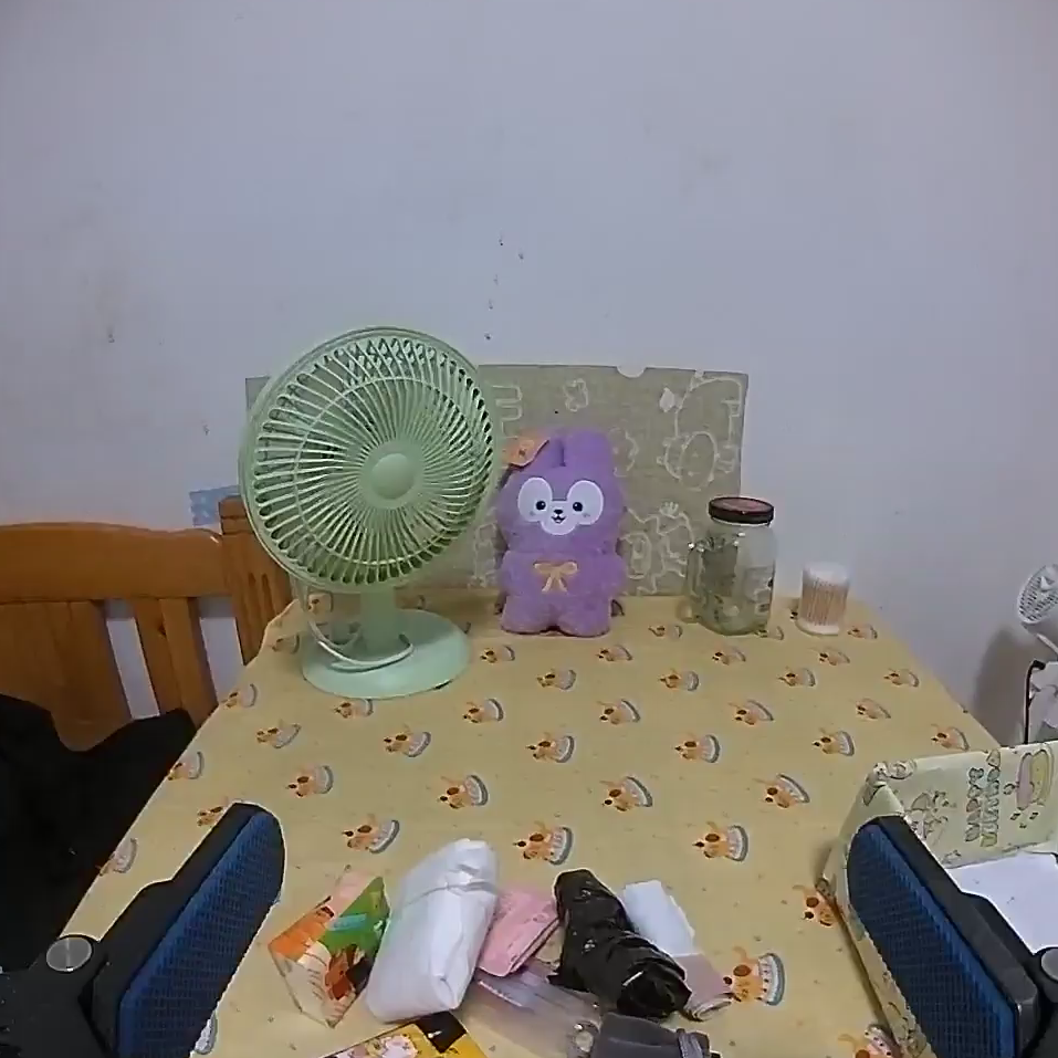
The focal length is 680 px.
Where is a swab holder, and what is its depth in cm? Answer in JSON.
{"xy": [824, 598], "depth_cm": 73.3}
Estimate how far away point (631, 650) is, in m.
0.70
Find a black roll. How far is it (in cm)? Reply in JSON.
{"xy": [620, 943], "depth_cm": 30.1}
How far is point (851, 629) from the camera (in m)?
0.76
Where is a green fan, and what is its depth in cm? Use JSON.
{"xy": [372, 530], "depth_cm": 51.1}
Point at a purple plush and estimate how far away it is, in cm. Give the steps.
Pixel: (561, 538)
Opposite edges: (560, 432), (560, 632)
Span in pixels = 632 − 432 = 200 px
Actual span ≈ 22.4 cm
Depth = focal length × actual span / span in pixels = 680 × 22.4 / 200 = 76.2 cm
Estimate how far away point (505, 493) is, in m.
0.75
